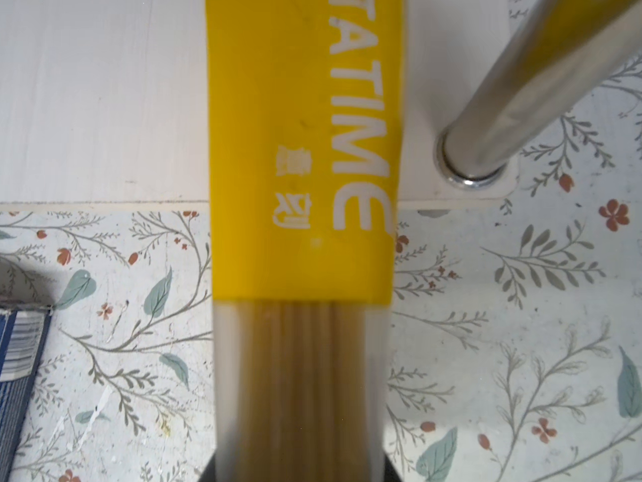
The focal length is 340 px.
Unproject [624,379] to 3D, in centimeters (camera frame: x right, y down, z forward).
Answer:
(16.8, 7.2, 19.8)

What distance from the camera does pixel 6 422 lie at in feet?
0.640

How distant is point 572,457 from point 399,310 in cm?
11.7

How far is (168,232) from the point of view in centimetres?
22.5

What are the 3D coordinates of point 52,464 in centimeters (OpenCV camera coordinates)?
(-17.4, 13.5, 20.7)

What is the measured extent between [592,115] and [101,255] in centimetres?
33.1

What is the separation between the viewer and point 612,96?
8.72 inches

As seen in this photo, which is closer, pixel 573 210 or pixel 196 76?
pixel 196 76

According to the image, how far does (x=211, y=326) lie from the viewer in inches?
8.46

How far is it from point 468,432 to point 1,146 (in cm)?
29.7

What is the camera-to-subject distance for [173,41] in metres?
0.172

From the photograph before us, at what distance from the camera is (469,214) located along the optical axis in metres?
0.216

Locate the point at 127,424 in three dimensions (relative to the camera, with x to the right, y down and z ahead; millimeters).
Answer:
(-124, 110, 208)

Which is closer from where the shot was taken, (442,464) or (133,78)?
(133,78)

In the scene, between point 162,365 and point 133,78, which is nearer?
point 133,78

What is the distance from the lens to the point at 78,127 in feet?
0.552

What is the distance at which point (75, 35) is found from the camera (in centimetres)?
17.6

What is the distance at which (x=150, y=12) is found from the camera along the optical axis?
175 millimetres

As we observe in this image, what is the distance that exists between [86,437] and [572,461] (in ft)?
0.951

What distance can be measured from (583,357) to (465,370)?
6.5 centimetres

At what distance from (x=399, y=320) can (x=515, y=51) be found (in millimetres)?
148
